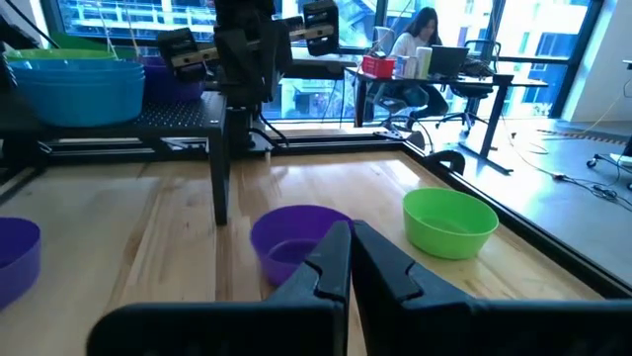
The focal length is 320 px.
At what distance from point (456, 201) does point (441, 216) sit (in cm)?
3.0

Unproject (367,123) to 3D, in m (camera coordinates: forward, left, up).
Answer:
(3.210, -0.456, 0.560)

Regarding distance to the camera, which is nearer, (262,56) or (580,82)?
(262,56)

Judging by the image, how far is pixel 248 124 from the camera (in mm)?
632

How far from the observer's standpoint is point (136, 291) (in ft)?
1.037

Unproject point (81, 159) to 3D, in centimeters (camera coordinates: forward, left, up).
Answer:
(56.9, 43.4, 3.5)

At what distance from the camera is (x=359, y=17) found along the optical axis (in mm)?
3376

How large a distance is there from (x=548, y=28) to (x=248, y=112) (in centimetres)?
480.9

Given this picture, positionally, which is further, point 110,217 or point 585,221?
point 585,221

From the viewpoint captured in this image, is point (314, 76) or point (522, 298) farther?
point (314, 76)

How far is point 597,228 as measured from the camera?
7.041 ft

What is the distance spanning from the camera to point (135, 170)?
562 millimetres

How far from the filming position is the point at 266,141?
665 mm

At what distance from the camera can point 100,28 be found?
2.965 m

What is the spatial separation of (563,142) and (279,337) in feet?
16.155

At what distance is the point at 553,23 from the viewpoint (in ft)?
12.960

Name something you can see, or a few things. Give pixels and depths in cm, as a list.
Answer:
- green bowl (449, 222): 46.3 cm
- purple mini bowl (291, 237): 39.5 cm

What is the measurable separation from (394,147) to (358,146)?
8.9 centimetres
